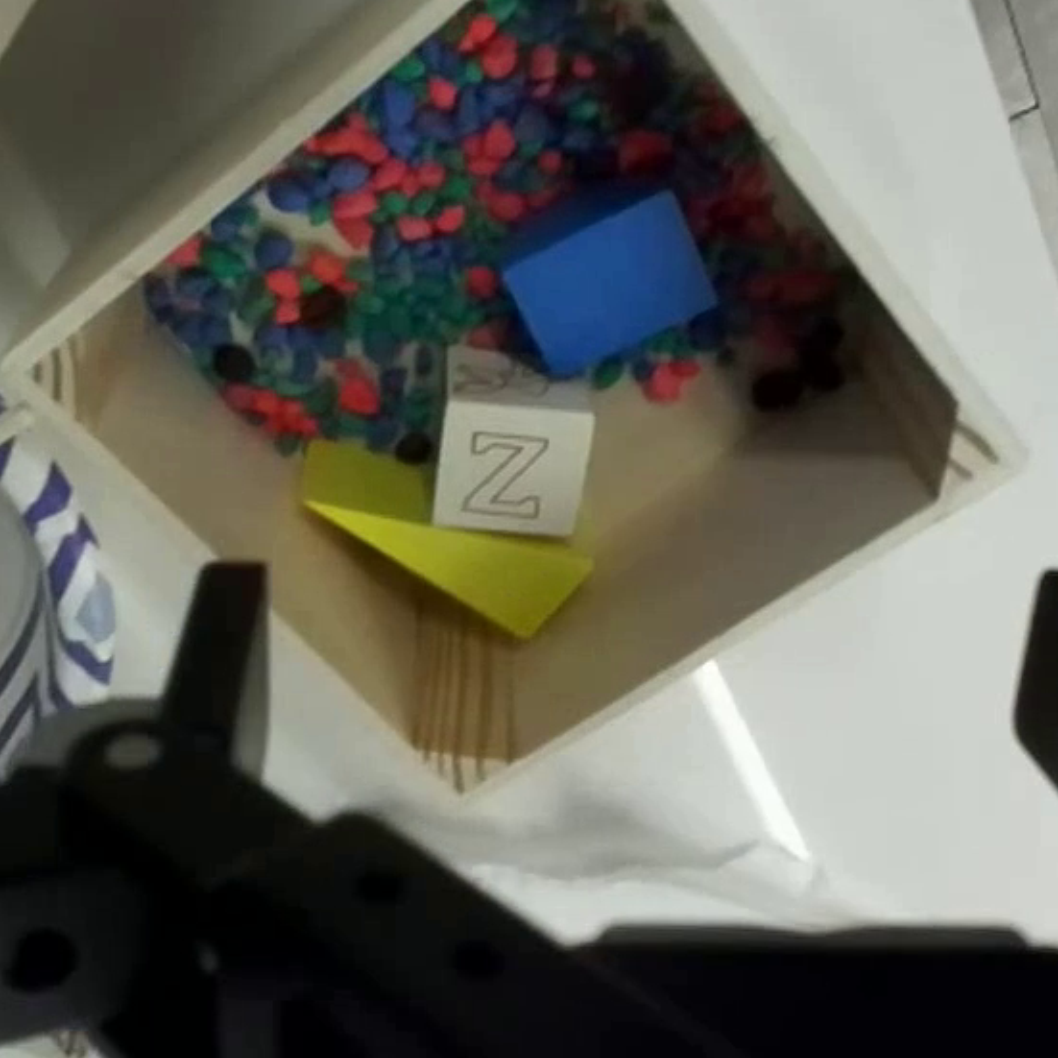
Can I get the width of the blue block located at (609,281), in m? about 0.037 m
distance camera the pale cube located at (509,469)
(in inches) about 11.3 in
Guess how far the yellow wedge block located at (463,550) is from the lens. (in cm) about 29.9 cm
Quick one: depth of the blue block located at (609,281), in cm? about 27.6 cm
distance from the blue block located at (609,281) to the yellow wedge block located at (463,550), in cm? about 6.5 cm
